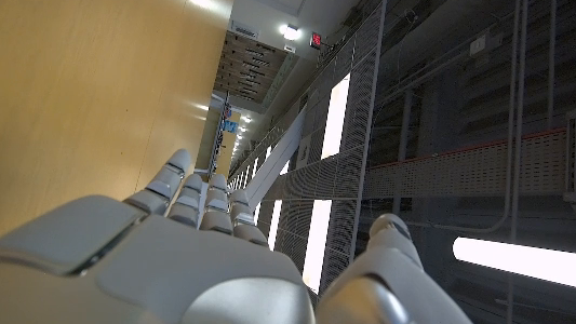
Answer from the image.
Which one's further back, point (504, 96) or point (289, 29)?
point (289, 29)
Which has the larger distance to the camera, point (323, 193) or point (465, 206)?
point (323, 193)
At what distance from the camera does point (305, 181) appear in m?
4.27m
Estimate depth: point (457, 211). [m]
2.35m
